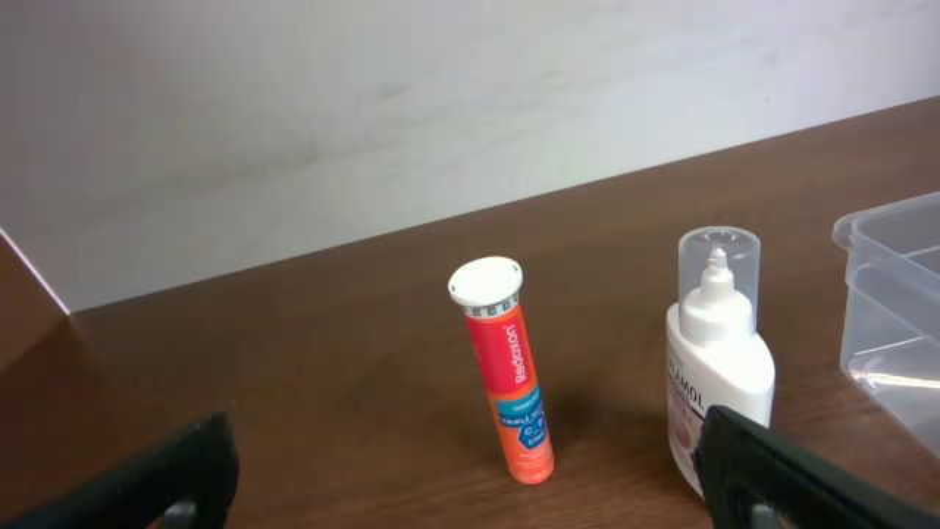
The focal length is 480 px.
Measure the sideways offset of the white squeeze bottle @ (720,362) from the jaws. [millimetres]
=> Right 105 mm.
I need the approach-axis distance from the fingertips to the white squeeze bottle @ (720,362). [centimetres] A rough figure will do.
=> Roughly 9 cm.
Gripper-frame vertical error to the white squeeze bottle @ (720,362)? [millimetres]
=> Down 52 mm.
